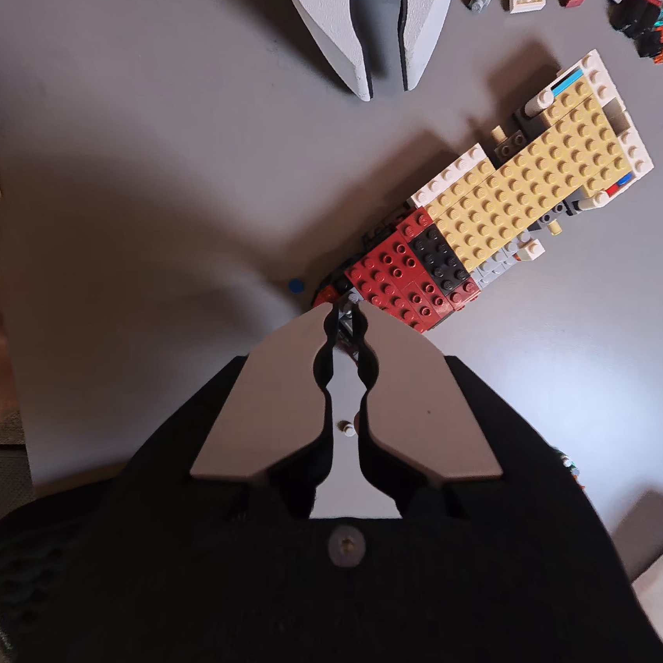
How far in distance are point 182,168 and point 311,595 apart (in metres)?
0.183

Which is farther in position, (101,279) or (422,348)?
(101,279)

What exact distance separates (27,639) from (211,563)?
0.259 meters

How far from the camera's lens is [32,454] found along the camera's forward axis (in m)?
0.193

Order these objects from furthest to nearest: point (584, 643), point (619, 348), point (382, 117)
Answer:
point (619, 348)
point (382, 117)
point (584, 643)

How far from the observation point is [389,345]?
0.327 ft

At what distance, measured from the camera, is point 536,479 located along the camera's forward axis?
0.201 feet

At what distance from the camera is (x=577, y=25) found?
0.492 ft

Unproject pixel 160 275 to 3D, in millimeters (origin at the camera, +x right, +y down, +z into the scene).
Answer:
(-91, -30, 174)

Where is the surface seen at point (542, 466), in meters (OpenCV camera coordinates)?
(0.044, 0.028, 0.063)

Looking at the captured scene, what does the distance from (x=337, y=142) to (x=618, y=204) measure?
0.532 feet

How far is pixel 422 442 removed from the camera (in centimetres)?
6.9

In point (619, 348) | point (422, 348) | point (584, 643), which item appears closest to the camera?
point (584, 643)

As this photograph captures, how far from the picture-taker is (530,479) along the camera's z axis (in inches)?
2.42

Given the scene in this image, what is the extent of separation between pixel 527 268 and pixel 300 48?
166mm

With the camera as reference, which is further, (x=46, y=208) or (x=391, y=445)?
(x=46, y=208)

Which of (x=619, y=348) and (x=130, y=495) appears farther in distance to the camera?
(x=619, y=348)

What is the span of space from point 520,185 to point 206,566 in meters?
0.183

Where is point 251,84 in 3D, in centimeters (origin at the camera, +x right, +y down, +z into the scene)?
(-3.9, -12.2, 15.5)

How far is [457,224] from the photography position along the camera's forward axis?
0.151 m

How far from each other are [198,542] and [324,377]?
2.25 inches

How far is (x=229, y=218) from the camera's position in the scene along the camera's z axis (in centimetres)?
16.8

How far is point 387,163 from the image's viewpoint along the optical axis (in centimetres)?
16.3
